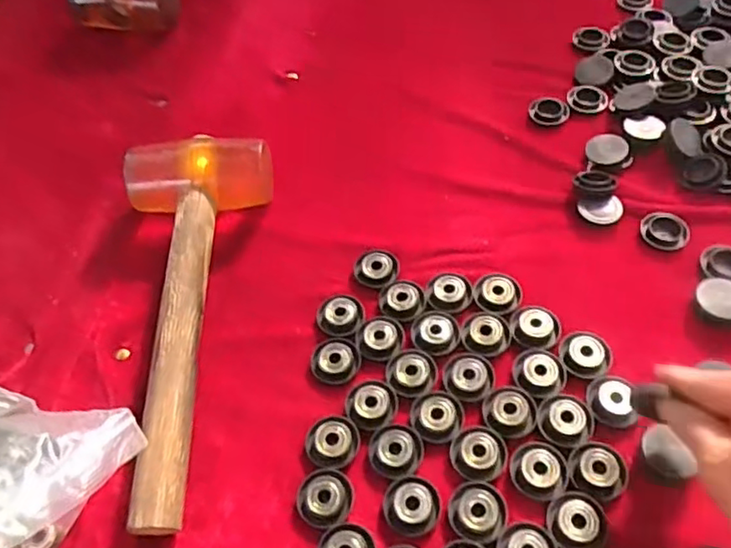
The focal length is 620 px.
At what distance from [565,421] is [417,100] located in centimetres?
32.3

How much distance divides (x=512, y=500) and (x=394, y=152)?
301 millimetres

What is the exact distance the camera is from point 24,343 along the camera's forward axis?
44.9 centimetres

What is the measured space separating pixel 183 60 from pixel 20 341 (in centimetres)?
31.0

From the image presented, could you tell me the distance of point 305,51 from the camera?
23.85 inches

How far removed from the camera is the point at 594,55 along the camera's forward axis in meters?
0.572

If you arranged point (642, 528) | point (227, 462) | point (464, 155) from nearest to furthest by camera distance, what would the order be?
point (642, 528) < point (227, 462) < point (464, 155)

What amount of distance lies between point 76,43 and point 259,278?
35.6cm

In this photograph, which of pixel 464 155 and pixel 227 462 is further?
pixel 464 155

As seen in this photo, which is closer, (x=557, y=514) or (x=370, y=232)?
(x=557, y=514)

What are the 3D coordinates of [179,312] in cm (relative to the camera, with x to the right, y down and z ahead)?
(-12.3, 2.6, 41.4)

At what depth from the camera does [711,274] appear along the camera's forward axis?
1.421ft

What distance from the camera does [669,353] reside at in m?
0.408

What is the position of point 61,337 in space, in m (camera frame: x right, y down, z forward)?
(-0.220, 0.046, 0.455)

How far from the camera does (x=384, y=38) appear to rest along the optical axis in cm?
61.2

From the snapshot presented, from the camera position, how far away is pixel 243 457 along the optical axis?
0.388 metres

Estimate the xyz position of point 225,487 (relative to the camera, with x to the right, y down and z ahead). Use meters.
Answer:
(-0.085, 0.129, 0.377)

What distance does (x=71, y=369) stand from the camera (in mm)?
439

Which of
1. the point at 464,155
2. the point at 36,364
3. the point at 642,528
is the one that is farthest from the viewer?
the point at 464,155

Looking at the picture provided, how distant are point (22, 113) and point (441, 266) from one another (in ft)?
1.362

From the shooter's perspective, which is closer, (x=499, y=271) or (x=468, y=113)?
(x=499, y=271)

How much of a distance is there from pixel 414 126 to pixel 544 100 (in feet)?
0.379

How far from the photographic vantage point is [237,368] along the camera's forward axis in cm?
41.7
